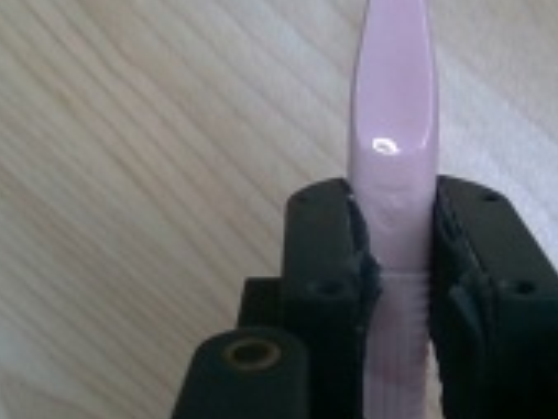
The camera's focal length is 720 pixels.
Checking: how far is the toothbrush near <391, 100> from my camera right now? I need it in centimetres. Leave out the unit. 9.0
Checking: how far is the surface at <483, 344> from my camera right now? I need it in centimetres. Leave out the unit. 7.6
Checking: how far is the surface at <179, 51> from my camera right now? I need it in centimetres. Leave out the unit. 18.1
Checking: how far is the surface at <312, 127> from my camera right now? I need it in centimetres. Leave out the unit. 17.6
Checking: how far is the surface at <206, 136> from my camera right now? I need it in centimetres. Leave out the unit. 17.8
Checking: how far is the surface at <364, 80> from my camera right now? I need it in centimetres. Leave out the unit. 9.1
